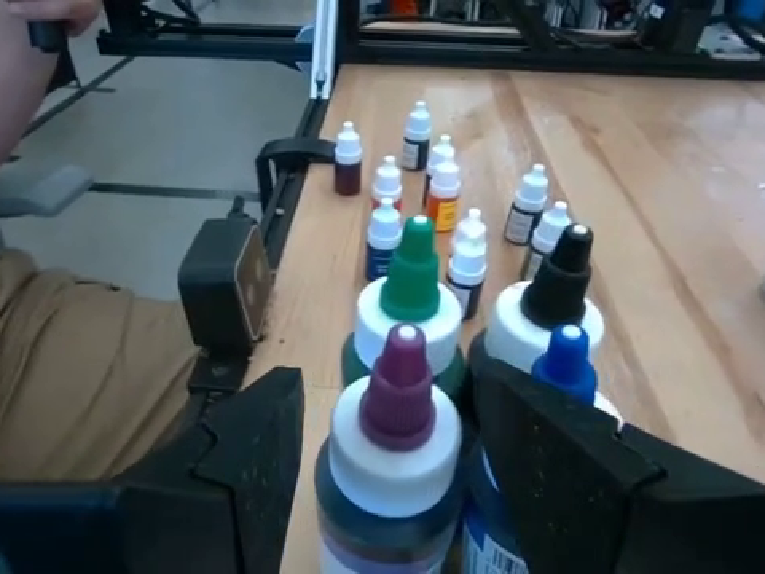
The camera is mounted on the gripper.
Prompt: If the image is revealed gradually from the bottom up, which of the blue bottle at (564, 369) or the white cap at (348, 141) appears first?
Response: The blue bottle.

Prompt: Which would survive longer if the image were gradually cropped from the right: the blue bottle at (564, 369) or the white cap at (348, 141)?
Response: The white cap.

Prompt: Which direction, right or left from the camera's perspective, does the blue bottle at (564, 369) travel if someone pushes it directly away from the white cap at (348, 141)?
Response: Right.

Prompt: Suppose we store range-from-camera for the blue bottle at (564, 369) and the white cap at (348, 141). Which gets the minimum of the two ranges, the blue bottle at (564, 369) or the white cap at (348, 141)?
Response: The blue bottle.

Prompt: To focus on the white cap at (348, 141) instead of the blue bottle at (564, 369), should a photographer set the lens nearer or farther?
Response: Farther.

